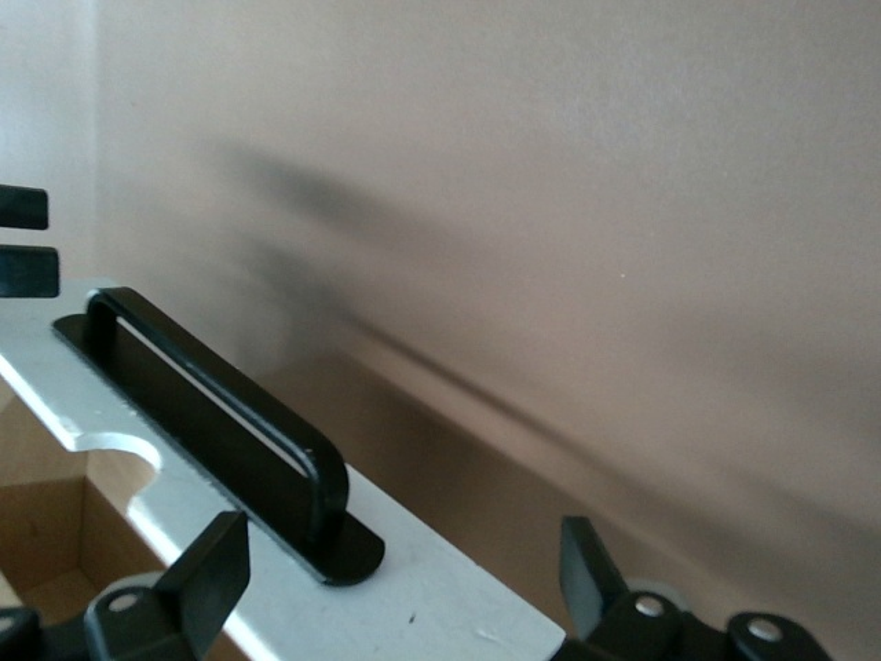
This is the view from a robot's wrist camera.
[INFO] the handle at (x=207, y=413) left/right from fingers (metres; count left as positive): 0.09
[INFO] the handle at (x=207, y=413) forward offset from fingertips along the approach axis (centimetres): 6
